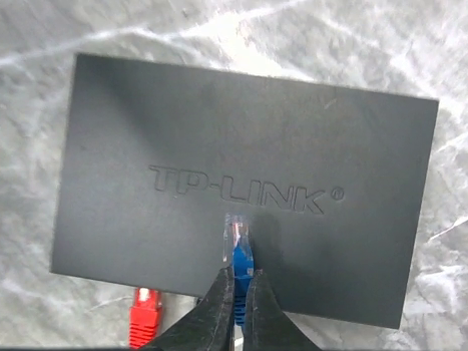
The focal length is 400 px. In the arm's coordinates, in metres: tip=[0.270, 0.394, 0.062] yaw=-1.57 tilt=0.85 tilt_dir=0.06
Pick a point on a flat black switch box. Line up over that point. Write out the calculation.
Flat black switch box: pixel (129, 223)
Going straight down, the gripper lands at: (253, 265)
Gap right in the picture ~ -0.052 m
Gap up in the picture ~ 0.021 m
Picture right, in the arm's axes = (cos(yaw), sin(yaw)) = (cos(-1.57), sin(-1.57)) = (0.001, -1.000)
Picture up, in the arm's axes = (-sin(yaw), cos(yaw)) = (1.000, 0.001)
Move = gap right * picture right + gap up * picture up = -0.052 * (0.001, -1.000) + 0.021 * (1.000, 0.001) = (0.021, 0.052) m
Goal = tip + move = (0.270, 0.394) + (0.021, 0.052) = (0.291, 0.446) m
Length of the move = sqrt(0.021**2 + 0.052**2) = 0.056 m
Already lined up (within 0.02 m)? 0.056 >= 0.02, so no
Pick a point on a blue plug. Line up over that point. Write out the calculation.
Blue plug: pixel (241, 258)
Going straight down, the gripper lands at: (253, 265)
Gap right in the picture ~ 0.001 m
Gap up in the picture ~ 0.009 m
Picture right, in the arm's axes = (cos(yaw), sin(yaw)) = (cos(-1.57), sin(-1.57)) = (0.001, -1.000)
Picture up, in the arm's axes = (-sin(yaw), cos(yaw)) = (1.000, 0.001)
Move = gap right * picture right + gap up * picture up = 0.001 * (0.001, -1.000) + 0.009 * (1.000, 0.001) = (0.009, -0.001) m
Goal = tip + move = (0.270, 0.394) + (0.009, -0.001) = (0.279, 0.393) m
Length of the move = sqrt(0.009**2 + (-0.001)**2) = 0.009 m
Already lined up (within 0.02 m)? 0.009 < 0.02, so yes
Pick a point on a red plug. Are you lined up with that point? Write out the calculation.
Red plug: pixel (142, 315)
Going straight down, the gripper lands at: (253, 265)
Gap right in the picture ~ -0.050 m
Gap up in the picture ~ -0.022 m
Picture right, in the arm's axes = (cos(yaw), sin(yaw)) = (cos(-1.57), sin(-1.57)) = (0.001, -1.000)
Picture up, in the arm's axes = (-sin(yaw), cos(yaw)) = (1.000, 0.001)
Move = gap right * picture right + gap up * picture up = -0.050 * (0.001, -1.000) + (-0.022) * (1.000, 0.001) = (-0.022, 0.050) m
Goal = tip + move = (0.270, 0.394) + (-0.022, 0.050) = (0.248, 0.444) m
Length of the move = sqrt((-0.022)**2 + 0.050**2) = 0.055 m
Lined up (within 0.02 m)? 0.055 >= 0.02, so no
